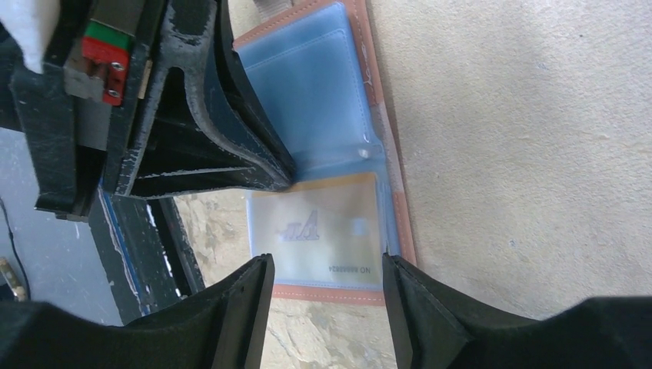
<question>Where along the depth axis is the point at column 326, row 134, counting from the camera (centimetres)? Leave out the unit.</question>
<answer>17.1</answer>
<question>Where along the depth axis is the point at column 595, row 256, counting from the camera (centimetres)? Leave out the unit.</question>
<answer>12.8</answer>
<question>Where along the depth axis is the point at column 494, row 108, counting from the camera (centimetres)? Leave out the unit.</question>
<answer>13.7</answer>
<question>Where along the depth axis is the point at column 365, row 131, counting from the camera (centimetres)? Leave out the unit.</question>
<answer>15.9</answer>
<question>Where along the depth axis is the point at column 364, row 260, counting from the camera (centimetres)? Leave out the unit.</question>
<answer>17.3</answer>
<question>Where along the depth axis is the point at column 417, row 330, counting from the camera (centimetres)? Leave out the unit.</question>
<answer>9.4</answer>
